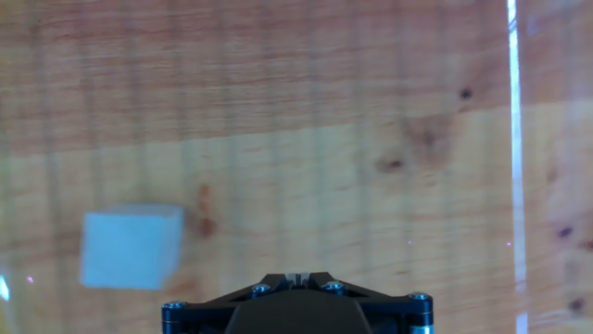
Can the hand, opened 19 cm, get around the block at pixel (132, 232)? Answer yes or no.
Yes

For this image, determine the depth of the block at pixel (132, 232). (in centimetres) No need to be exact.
32 cm

